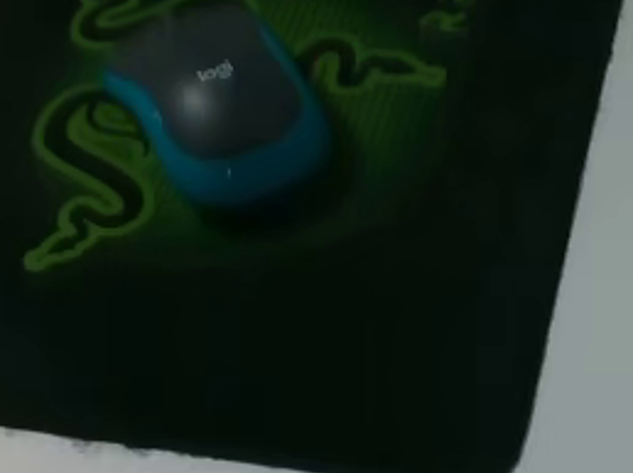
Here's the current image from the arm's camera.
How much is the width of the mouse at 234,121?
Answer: Roughly 5.4 cm.
